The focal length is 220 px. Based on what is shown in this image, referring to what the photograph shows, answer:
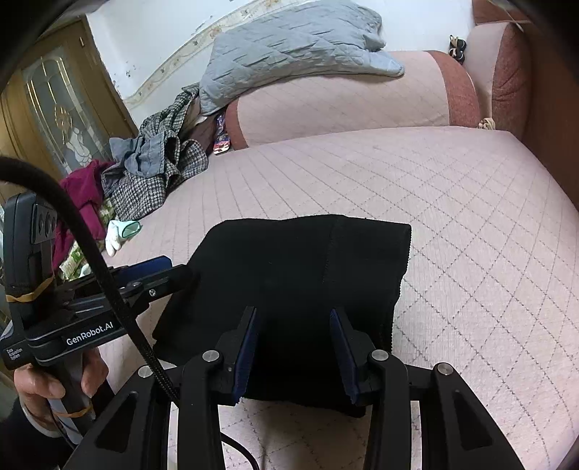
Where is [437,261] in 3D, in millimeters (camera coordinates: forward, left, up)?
(174, -136, -5)

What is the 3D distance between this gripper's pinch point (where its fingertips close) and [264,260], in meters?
0.058

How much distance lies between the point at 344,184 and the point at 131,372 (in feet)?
1.275

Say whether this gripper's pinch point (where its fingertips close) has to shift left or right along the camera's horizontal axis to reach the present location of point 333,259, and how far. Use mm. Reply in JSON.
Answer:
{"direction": "right", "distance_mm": 27}

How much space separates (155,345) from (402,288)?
9.01 inches

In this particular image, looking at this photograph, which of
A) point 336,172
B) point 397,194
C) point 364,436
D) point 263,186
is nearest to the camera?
point 364,436

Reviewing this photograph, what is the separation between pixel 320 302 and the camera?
0.447ft

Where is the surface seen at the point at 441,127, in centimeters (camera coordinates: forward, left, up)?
(37.3, -36.0, 30.4)

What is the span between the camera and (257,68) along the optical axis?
475mm

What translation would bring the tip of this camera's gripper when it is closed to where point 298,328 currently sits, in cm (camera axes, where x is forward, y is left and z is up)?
(0.4, -0.4, -0.9)

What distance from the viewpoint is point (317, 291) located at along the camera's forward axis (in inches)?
5.54

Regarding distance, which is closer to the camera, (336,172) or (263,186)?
(336,172)

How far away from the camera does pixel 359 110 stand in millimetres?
464

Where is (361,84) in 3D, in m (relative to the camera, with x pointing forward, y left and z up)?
(0.417, -0.180, 0.431)

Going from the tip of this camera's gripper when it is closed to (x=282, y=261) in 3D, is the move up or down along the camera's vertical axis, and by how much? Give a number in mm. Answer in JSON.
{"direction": "up", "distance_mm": 32}

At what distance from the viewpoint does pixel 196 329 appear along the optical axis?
160mm

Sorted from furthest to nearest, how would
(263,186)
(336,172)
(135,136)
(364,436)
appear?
1. (135,136)
2. (263,186)
3. (336,172)
4. (364,436)

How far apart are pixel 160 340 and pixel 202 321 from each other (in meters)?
0.055

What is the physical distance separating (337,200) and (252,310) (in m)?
0.220

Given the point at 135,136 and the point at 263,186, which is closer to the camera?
the point at 263,186

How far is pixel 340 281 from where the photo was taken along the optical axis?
13.8 cm

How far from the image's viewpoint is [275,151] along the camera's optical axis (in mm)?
520

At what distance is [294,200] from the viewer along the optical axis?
0.326 m

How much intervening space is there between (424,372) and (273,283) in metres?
0.114

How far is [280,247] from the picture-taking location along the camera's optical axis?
170 millimetres

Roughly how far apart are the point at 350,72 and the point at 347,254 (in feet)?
1.791

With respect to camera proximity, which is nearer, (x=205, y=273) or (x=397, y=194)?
(x=205, y=273)
